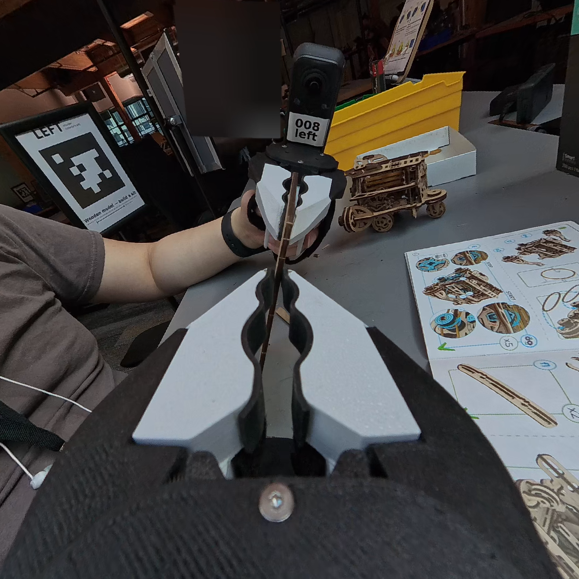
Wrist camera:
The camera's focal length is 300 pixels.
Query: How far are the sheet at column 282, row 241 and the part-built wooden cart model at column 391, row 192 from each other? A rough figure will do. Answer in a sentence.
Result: As the crow flies, the sheet at column 282, row 241 to the part-built wooden cart model at column 391, row 192 is 27 centimetres.
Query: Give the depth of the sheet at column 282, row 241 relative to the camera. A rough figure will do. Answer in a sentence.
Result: The distance from the camera to the sheet at column 282, row 241 comes out to 15 centimetres.
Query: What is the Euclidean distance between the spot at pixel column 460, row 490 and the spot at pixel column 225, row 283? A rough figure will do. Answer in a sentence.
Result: A string stretched from the spot at pixel column 460, row 490 to the spot at pixel column 225, row 283 would measure 40 centimetres.
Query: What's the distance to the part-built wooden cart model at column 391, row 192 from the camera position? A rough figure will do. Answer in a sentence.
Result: The camera sees the part-built wooden cart model at column 391, row 192 at a depth of 37 centimetres.
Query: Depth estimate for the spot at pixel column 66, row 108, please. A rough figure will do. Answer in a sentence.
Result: The distance from the camera to the spot at pixel column 66, row 108 is 74 centimetres.
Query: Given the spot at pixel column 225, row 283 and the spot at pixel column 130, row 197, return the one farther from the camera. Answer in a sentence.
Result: Of the pair the spot at pixel column 225, row 283 and the spot at pixel column 130, row 197, the one farther out is the spot at pixel column 130, row 197.
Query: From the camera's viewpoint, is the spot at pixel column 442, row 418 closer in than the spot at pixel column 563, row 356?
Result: yes
